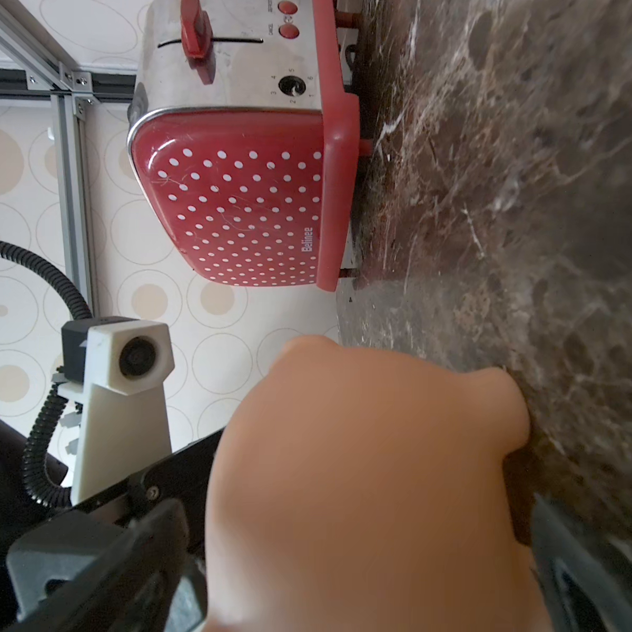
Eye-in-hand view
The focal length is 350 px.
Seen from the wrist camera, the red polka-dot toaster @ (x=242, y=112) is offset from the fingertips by 8.6cm to the left.
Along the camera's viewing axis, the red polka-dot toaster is 25.4cm out.
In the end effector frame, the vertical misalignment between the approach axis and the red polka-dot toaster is 9.5cm up.
